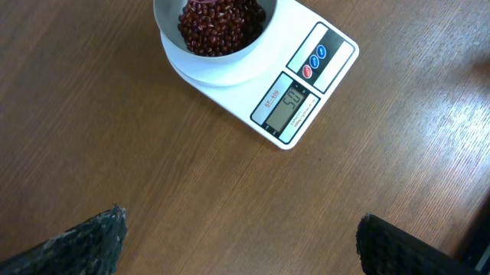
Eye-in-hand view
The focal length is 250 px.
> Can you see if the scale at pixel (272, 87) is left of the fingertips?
No.
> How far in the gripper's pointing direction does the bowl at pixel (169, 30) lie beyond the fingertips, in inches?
8.1 inches.
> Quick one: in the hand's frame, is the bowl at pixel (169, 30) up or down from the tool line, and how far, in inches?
2.3 inches up.
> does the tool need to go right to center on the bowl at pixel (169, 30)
No.
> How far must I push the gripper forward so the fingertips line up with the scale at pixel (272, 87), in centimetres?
21.5 centimetres.
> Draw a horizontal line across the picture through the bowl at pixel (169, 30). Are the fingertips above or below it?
Below.
